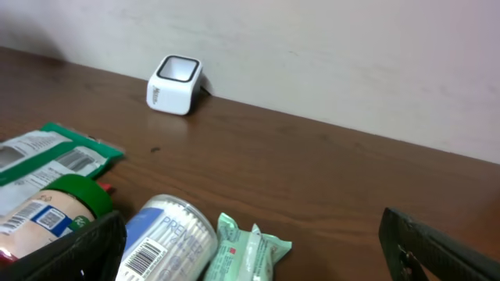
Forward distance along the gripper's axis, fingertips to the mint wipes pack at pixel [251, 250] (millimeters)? 102 mm
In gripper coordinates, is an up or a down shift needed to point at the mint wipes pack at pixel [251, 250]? down
